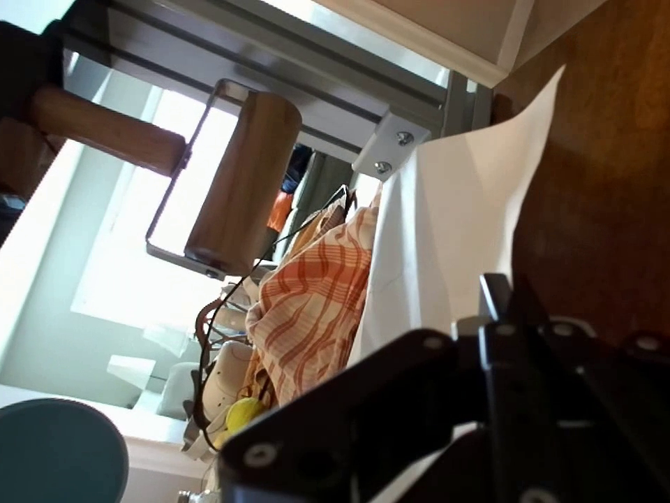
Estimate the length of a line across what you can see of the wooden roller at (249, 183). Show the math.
Real size ≈ 3.6 cm
Endpoints: (217, 170), (275, 194)
Size in pixels = √((275 - 217)² + (194 - 170)²) = 63 px
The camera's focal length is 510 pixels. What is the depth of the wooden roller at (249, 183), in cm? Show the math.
Depth = focal length · real size / size in pixels = 510 · 3.6 / 63 = 29.1 cm
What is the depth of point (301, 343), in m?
0.522
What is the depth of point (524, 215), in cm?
30.4
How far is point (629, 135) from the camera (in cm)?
23.9
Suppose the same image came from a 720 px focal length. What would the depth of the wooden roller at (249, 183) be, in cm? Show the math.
Depth = focal length · real size / size in pixels = 720 · 3.6 / 63 = 41.1 cm
